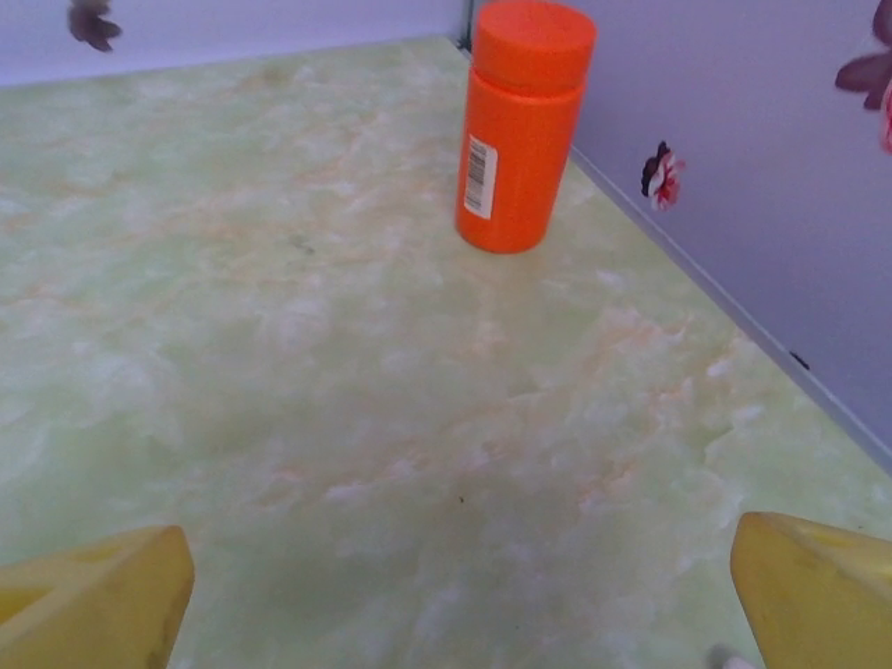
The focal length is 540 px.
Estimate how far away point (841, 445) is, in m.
0.231
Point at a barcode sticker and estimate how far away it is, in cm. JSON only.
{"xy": [481, 154], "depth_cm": 25.1}
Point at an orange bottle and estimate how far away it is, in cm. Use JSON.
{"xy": [534, 45], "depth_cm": 21.0}
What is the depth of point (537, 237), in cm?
29.0
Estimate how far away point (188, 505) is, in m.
0.194
